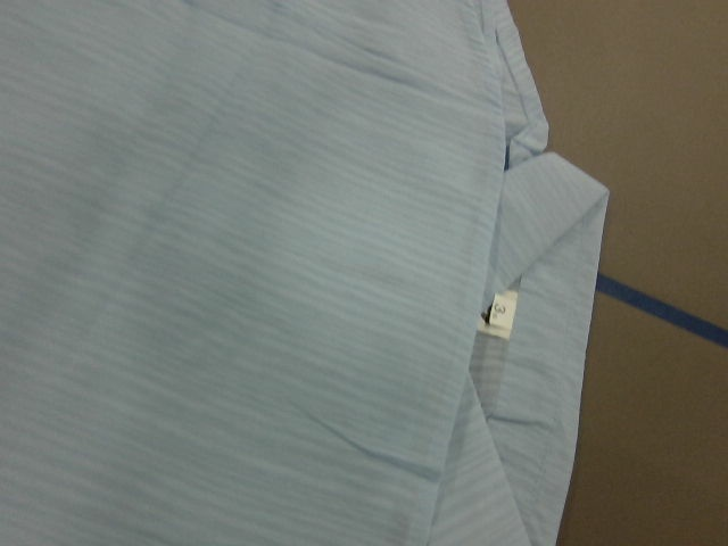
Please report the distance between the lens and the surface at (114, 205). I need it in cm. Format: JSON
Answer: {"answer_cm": 23.0}
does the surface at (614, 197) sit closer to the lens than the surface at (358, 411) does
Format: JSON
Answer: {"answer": false}
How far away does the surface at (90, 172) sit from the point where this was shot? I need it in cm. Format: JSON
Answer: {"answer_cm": 23.3}
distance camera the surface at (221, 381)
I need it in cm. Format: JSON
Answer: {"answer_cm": 21.7}
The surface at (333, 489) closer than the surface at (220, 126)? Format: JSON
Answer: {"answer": true}
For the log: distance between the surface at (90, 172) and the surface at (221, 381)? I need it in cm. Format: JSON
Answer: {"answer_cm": 11.0}
